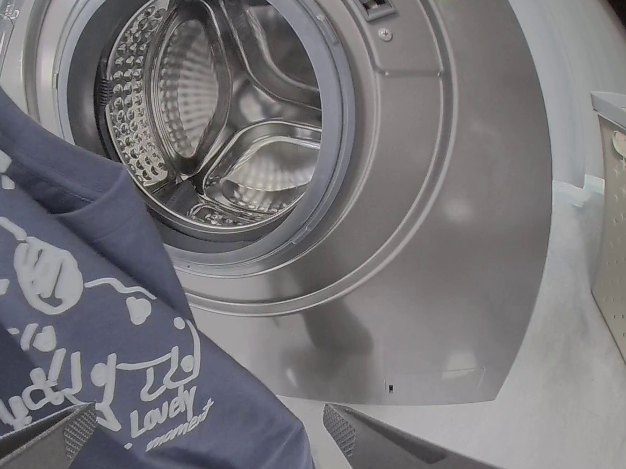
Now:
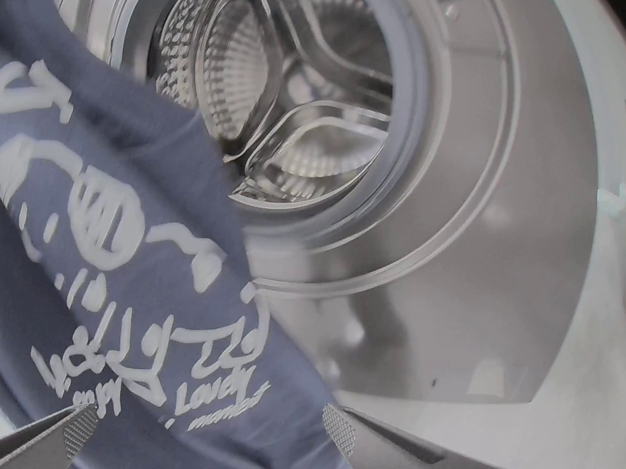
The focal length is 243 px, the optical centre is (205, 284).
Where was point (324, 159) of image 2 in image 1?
[279, 173]
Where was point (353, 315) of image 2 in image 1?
[312, 327]
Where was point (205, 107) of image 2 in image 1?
[161, 126]
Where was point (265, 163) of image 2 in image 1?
[221, 180]
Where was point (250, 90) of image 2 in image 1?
[206, 107]
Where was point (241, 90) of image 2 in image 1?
[197, 108]
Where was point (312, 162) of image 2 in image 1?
[268, 176]
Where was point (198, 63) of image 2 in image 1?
[153, 83]
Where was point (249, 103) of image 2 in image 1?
[204, 121]
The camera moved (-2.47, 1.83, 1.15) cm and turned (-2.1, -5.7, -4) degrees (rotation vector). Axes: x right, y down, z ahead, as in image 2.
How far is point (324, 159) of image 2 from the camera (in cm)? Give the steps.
Match in image 1: (279, 173)
Lens distortion: too large to triangulate
Estimated depth: about 41.1 cm
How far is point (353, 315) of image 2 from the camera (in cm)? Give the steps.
Match in image 1: (312, 327)
Lens distortion: too large to triangulate
Estimated depth: about 25.2 cm
